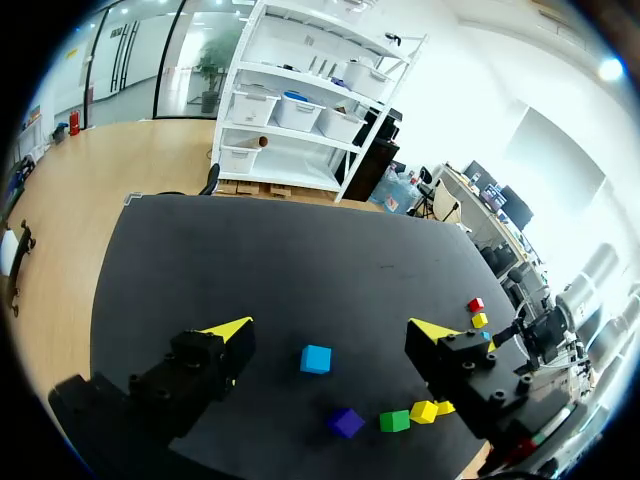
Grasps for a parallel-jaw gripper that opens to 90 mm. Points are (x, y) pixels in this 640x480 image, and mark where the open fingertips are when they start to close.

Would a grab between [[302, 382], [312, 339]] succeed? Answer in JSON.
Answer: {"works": true}

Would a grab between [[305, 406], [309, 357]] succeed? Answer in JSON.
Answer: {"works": false, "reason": "finger_hits_object"}

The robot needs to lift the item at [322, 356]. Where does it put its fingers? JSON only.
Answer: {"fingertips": [[291, 358], [331, 364]]}

